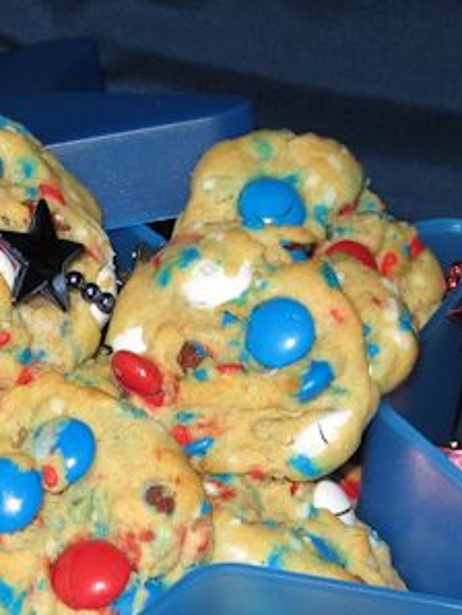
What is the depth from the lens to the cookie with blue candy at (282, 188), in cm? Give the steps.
Opposite edges: (190, 178), (366, 188)
True span across the line of sight: about 3.9 cm
Span in the image = sqrt((366 - 190)^2 + (188 - 178)^2) = 176 px
Focal length: about 1820 px
Distance from the camera = focal length * true span / span in the image = 1820 * 3.9 / 176 = 40.3 cm
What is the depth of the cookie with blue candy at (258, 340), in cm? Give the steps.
Opposite edges: (106, 345), (368, 345)
True span across the line of sight: about 5.2 cm
Span in the image = 368 - 106 = 262 px
Distance from the camera = focal length * true span / span in the image = 1820 * 5.2 / 262 = 36.1 cm
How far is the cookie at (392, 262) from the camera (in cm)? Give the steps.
Opposite edges: (339, 214), (443, 301)
True span across the line of sight: about 3.0 cm
Span in the image = sqrt((443 - 339)^2 + (301 - 214)^2) = 136 px
Distance from the camera = focal length * true span / span in the image = 1820 * 3.0 / 136 = 40.1 cm
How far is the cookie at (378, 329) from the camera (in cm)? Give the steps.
Opposite edges: (338, 251), (394, 391)
True span across the line of sight: about 3.1 cm
Span in the image = sqrt((394 - 338)^2 + (391 - 251)^2) = 151 px
Distance from the camera = focal length * true span / span in the image = 1820 * 3.1 / 151 = 37.4 cm
